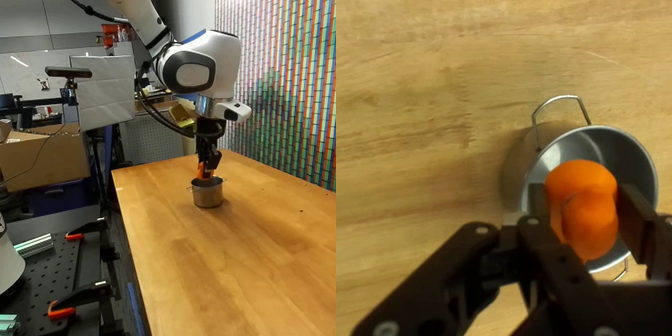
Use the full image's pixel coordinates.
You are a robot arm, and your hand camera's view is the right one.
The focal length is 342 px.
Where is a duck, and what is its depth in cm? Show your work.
Position in the image: (590, 219)
Opposite edges: (576, 159), (593, 260)
Size in the image = √((593 - 576)² + (260 - 159)²) = 102 px
Physical size ≈ 4.7 cm
Distance = focal length × physical size / size in the image = 342 × 4.7 / 102 = 15.8 cm
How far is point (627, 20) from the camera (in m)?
0.266
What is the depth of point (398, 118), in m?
0.240
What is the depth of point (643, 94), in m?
0.283
